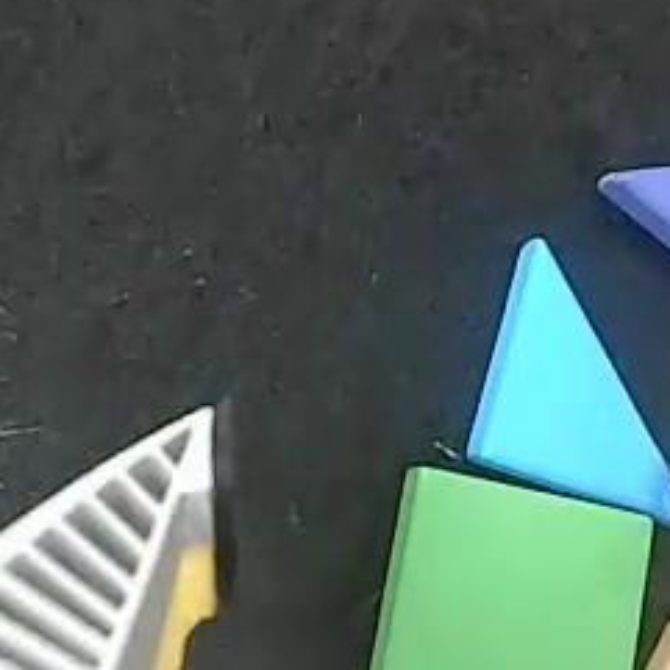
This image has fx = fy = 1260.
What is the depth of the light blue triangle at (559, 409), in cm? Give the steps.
Physical size ≈ 2.6 cm
Opposite edges: (466, 460), (622, 376)
Size in the image = √((622 - 466)² + (460 - 376)²) = 177 px
Distance from the camera = focal length × physical size / size in the image = 1260 × 2.6 / 177 = 18.5 cm
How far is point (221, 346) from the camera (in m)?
0.182
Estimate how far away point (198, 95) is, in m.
0.190
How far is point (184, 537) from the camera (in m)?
0.114
